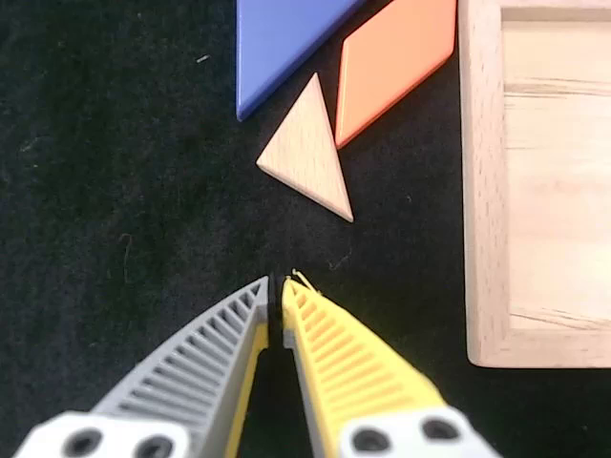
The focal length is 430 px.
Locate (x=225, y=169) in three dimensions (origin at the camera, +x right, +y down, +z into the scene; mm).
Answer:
(-27, -21, 150)

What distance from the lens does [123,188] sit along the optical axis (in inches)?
5.89

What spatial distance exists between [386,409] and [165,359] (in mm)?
48

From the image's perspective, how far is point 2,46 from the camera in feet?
0.520

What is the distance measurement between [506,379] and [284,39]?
137 mm

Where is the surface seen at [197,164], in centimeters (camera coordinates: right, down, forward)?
(-3.7, -2.3, 15.0)

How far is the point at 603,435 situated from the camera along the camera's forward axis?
136mm

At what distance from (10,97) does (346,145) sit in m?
0.122

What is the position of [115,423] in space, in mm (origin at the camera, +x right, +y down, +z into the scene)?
(-32, 33, 73)

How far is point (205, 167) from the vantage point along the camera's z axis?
15.0cm

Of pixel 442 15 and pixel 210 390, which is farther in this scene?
pixel 442 15

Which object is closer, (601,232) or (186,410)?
(186,410)

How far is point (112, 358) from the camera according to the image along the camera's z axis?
0.138 m

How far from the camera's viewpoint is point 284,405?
0.451ft

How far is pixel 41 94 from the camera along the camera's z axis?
155 mm

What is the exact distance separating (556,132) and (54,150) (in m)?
0.174

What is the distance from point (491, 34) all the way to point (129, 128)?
0.131m

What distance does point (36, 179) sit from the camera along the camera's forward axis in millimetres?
151

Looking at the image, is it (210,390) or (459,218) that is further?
(459,218)

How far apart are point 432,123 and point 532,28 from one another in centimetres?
5.0

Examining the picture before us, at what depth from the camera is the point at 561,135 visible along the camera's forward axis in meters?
0.148
